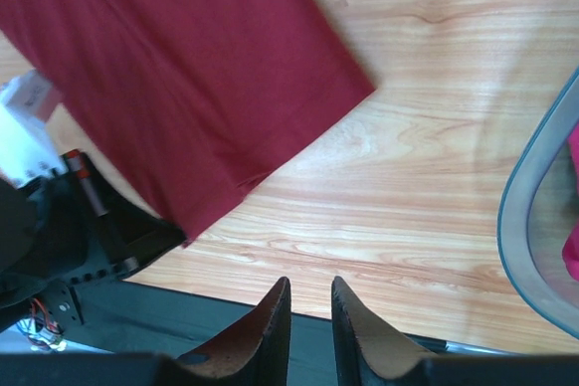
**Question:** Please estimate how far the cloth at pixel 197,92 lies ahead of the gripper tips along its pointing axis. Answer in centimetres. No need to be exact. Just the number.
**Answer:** 20

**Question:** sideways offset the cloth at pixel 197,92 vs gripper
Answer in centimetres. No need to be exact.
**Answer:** 9 left

